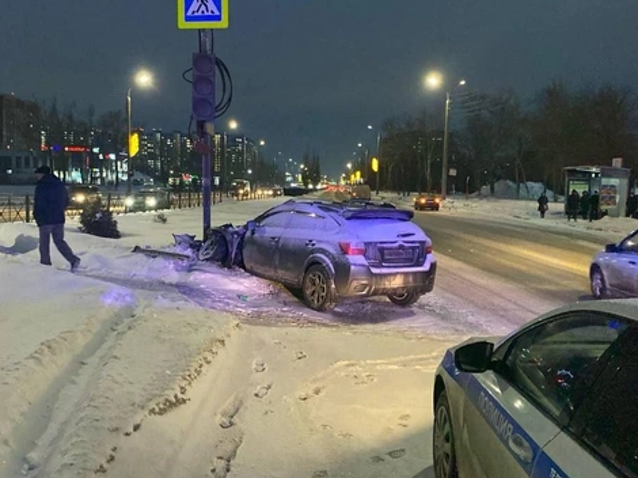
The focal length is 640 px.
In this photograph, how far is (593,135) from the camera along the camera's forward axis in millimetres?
55768

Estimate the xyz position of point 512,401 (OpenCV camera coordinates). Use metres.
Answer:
(0.88, 0.74, 2.95)

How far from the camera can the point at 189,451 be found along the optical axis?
4.28m

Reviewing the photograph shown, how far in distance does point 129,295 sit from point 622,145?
55970mm

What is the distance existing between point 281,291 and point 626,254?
529 cm

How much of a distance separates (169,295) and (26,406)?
15.6 feet

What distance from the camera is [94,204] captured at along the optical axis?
58.5 feet

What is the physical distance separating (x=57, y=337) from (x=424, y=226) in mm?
24356

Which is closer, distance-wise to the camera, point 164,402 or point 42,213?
point 164,402

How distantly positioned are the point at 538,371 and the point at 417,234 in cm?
616

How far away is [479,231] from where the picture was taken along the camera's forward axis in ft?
84.9

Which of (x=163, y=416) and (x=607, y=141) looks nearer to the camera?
(x=163, y=416)

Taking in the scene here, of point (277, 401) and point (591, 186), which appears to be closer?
point (277, 401)

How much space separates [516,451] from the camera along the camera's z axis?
2664 mm

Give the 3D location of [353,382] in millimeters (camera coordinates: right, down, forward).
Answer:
(320, 1333, 5986)

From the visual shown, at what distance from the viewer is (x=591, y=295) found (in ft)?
36.1

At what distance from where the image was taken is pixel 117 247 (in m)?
13.9

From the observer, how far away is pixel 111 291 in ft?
26.5

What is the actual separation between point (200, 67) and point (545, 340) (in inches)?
457

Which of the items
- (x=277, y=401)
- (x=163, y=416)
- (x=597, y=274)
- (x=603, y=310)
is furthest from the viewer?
(x=597, y=274)

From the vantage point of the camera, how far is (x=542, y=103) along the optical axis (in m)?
63.5

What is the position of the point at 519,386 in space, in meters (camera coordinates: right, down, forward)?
(0.94, 0.69, 3.04)

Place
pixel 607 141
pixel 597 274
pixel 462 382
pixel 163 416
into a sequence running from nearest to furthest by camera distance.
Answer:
pixel 462 382
pixel 163 416
pixel 597 274
pixel 607 141
